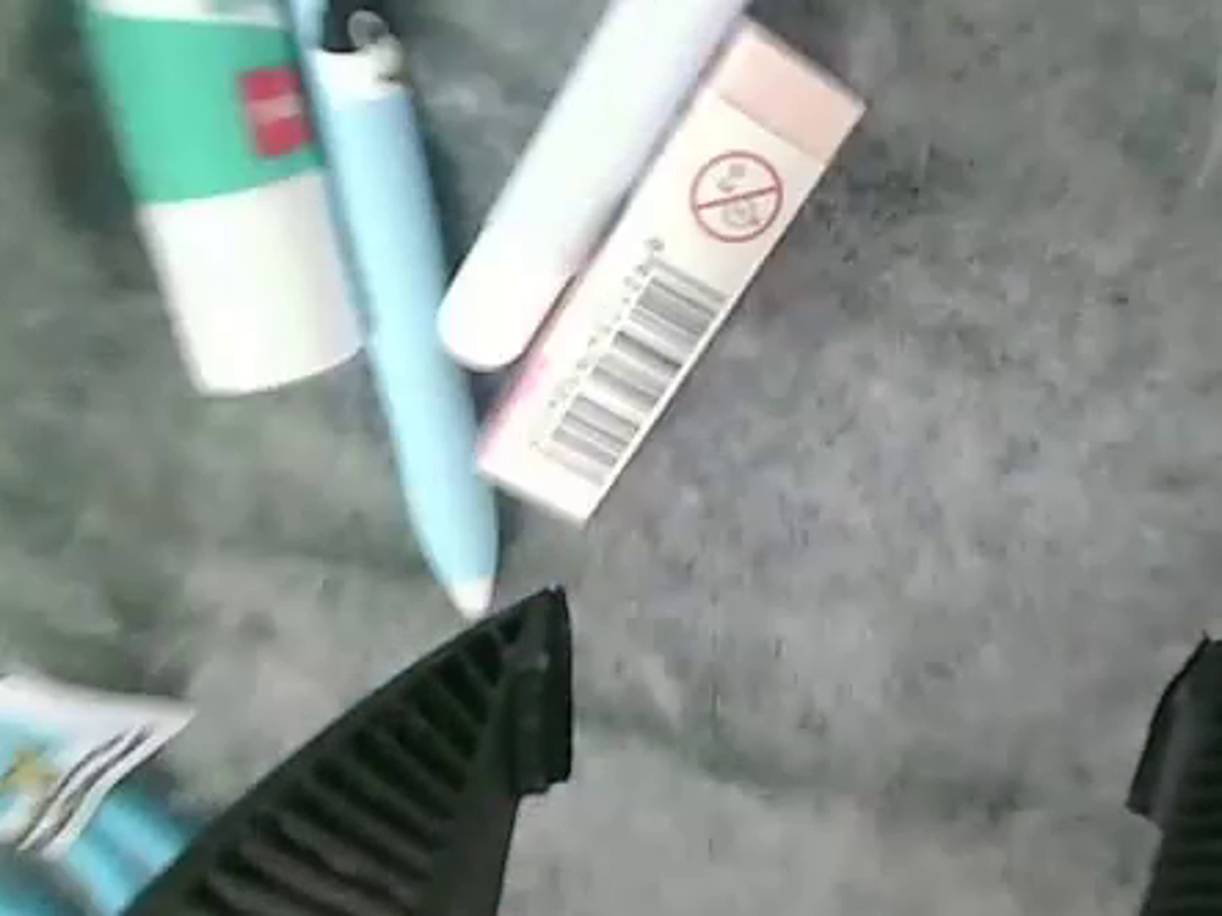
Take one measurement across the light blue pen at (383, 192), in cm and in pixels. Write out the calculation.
Actual span ≈ 1.1 cm
Edge pixels: (338, 203), (429, 181)
Span in pixels = √((429 − 338)² + (203 − 181)²) = 94 px
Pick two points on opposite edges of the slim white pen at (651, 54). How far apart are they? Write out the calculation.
Actual span ≈ 1.2 cm
Edge pixels: (602, 22), (695, 82)
Span in pixels = √((695 − 602)² + (82 − 22)²) = 111 px
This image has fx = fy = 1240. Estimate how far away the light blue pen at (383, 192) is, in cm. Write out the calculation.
Distance = focal length × actual span ÷ span in pixels = 1240 × 1.1 ÷ 94 = 14.5 cm
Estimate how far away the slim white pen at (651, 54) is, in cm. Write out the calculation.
Distance = focal length × actual span ÷ span in pixels = 1240 × 1.2 ÷ 111 = 13.4 cm
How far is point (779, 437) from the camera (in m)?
0.166
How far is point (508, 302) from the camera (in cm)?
14.5
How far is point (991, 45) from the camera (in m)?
0.147
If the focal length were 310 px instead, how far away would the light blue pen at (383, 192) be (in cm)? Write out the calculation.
Distance = focal length × actual span ÷ span in pixels = 310 × 1.1 ÷ 94 = 3.6 cm
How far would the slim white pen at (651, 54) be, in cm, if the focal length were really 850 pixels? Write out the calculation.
Distance = focal length × actual span ÷ span in pixels = 850 × 1.2 ÷ 111 = 9.2 cm
